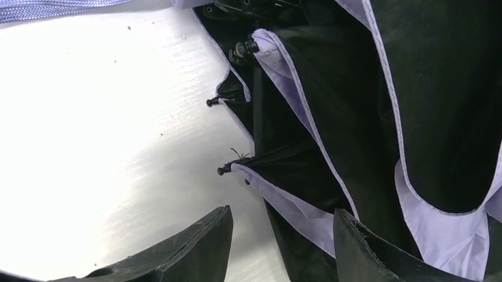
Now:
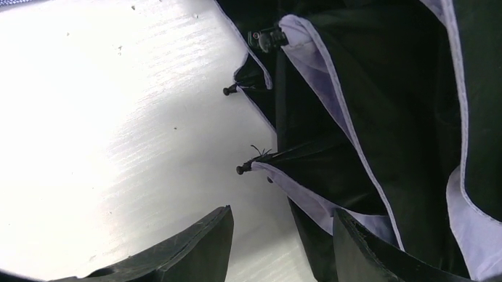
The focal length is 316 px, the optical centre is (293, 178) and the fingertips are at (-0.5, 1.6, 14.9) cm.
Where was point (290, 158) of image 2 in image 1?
[266, 161]
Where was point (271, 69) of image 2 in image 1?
[249, 83]
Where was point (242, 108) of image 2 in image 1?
[224, 119]
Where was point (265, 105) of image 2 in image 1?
[244, 116]
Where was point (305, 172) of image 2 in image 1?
[281, 176]
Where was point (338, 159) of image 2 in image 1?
[311, 166]
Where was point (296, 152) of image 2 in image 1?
[271, 156]
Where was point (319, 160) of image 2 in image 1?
[291, 163]
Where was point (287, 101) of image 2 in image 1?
[263, 110]
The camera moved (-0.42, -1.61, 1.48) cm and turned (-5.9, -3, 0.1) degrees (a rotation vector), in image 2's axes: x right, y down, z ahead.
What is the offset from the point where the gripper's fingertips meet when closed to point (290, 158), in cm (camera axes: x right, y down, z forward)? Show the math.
In image 1: (266, 161)
Lens distortion: small
Corrected for the turn = (266, 161) rotated by (5.9, 3, -0.1) degrees = (282, 128)
Disparity in y = 128 - 158 = -30 px
Pixels from centre = 128 - 178 = -50 px
Depth = (focal length · move down - pixels from centre · move ahead) / disparity = (316 · (-1.61) - (-50) · 1.48) / (-30) = (-508.76 - (-74)) / (-30) = -434.76 / (-30) = 14.5 cm
Right of the camera = (x - centre x) · depth / focal length = (290 - 293) · 14.5 / 316 = -0.1 cm
Down from the camera = (y - centre y) · depth / focal length = (158 - 178) · 14.5 / 316 = -0.9 cm
Offset = (right, down, depth) - fingertips = (-0.1, -0.9, 14.5) - (-0.5, 1.6, 14.9) = (0.4, -2.5, -0.4) cm
Is that point where the fingertips would close? no
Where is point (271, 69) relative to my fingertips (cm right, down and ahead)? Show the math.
In image 1: (249, 83)
Lens distortion: small
Corrected for the turn = (249, 83) rotated by (5.9, 3, -0.1) degrees = (264, 47)
Disparity in y = 47 - 69 = -22 px
Pixels from centre = 47 - 178 = -131 px
Depth = (focal length · move down - pixels from centre · move ahead) / disparity = (316 · (-1.61) - (-131) · 1.48) / (-22) = (-508.76 - (-193.88)) / (-22) = -314.88 / (-22) = 14.3 cm
Right of the camera = (x - centre x) · depth / focal length = (271 - 293) · 14.3 / 316 = -1.0 cm
Down from the camera = (y - centre y) · depth / focal length = (69 - 178) · 14.3 / 316 = -4.9 cm
Offset = (right, down, depth) - fingertips = (-1.0, -4.9, 14.3) - (-0.5, 1.6, 14.9) = (-0.5, -6.5, -0.6) cm
Is that point where the fingertips would close? no
